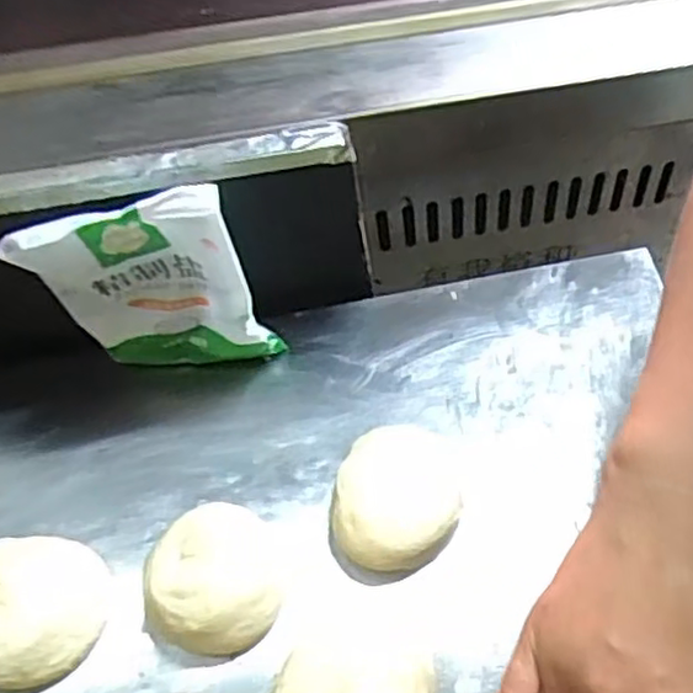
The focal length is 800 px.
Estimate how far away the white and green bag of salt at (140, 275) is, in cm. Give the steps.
Endpoints: (0, 246), (284, 349)
True size ≈ 17.4 cm
Size in the image = √((284 − 0)² + (349 − 246)²) = 302 px
Depth = focal length × true size / size in the image = 800 × 17.4 / 302 = 46.1 cm
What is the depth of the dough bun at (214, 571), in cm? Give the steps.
Endpoints: (214, 502), (214, 658)
True size ≈ 8.6 cm
Size in the image = 658 − 502 = 156 px
Depth = focal length × true size / size in the image = 800 × 8.6 / 156 = 44.1 cm
